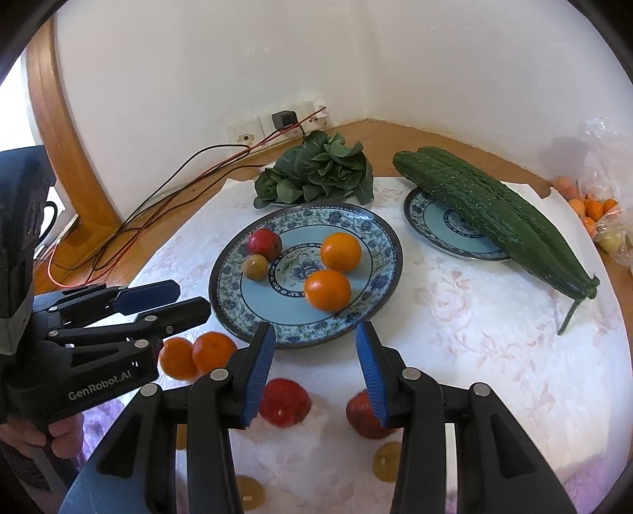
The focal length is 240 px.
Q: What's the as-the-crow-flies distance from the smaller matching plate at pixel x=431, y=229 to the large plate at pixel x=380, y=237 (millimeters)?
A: 59 mm
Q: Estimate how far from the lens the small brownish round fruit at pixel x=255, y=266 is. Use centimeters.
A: 21.1 cm
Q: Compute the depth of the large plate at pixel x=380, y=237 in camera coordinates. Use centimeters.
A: 22.2 cm
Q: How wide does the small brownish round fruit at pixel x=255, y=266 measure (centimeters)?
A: 2.4 cm
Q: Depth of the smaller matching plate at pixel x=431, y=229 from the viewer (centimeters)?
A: 22.8 cm
